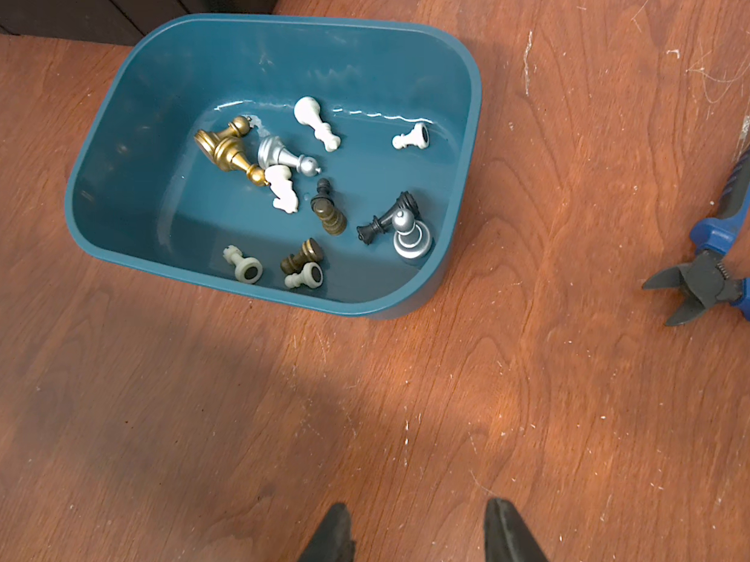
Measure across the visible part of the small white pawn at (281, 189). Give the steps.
Physical span: about 3.2 cm
Opposite edges: (276, 165), (287, 212)
Span in the image = sqrt((287 - 276)^2 + (212 - 165)^2) = 48 px
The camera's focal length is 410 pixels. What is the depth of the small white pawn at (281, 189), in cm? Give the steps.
Depth = focal length * physical span / span in the image = 410 * 3.2 / 48 = 27.3 cm
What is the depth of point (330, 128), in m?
0.300
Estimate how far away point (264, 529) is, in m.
0.241
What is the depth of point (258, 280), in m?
0.281
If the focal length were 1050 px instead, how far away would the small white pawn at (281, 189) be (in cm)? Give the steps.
Depth = focal length * physical span / span in the image = 1050 * 3.2 / 48 = 70.0 cm
